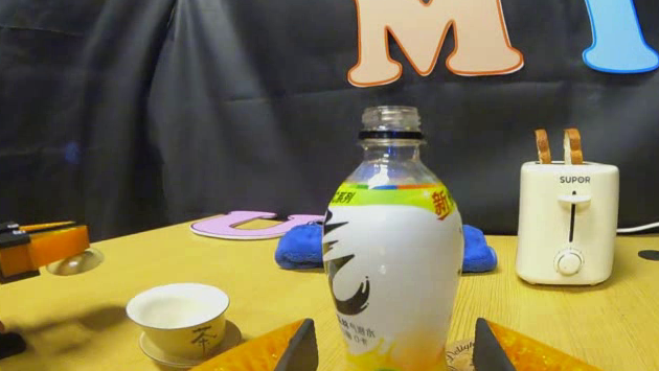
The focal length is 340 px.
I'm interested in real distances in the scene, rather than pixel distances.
the spot at pixel (433, 162) to the spot at pixel (410, 144) straight line - 22.9 inches
the spot at pixel (378, 134) → the spot at pixel (206, 226) length - 30.8 inches
nearest to cam (the spot at pixel (454, 226)|the spot at pixel (206, 226)) - The spot at pixel (454, 226)
the spot at pixel (433, 162) distance to camera - 27.4 inches
the spot at pixel (166, 87) camera depth - 40.7 inches
d(the spot at pixel (166, 87), the spot at pixel (454, 226)) - 46.1 inches
